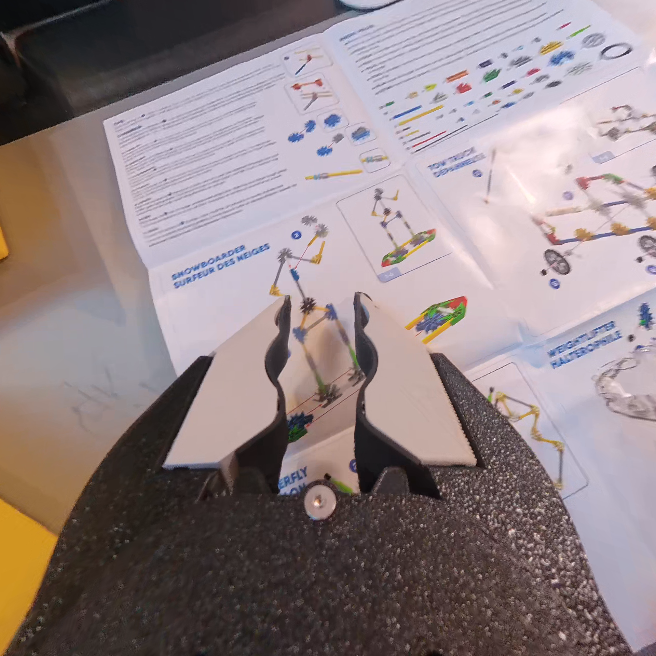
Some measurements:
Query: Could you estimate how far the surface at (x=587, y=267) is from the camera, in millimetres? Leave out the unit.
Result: 168
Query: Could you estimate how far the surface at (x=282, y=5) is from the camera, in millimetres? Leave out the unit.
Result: 235
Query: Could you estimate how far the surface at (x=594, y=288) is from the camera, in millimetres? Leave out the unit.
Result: 164
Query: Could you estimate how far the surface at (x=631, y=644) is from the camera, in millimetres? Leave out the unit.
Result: 130
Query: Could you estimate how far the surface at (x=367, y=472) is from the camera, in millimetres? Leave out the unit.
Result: 147
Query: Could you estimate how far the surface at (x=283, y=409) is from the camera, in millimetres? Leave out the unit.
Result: 77
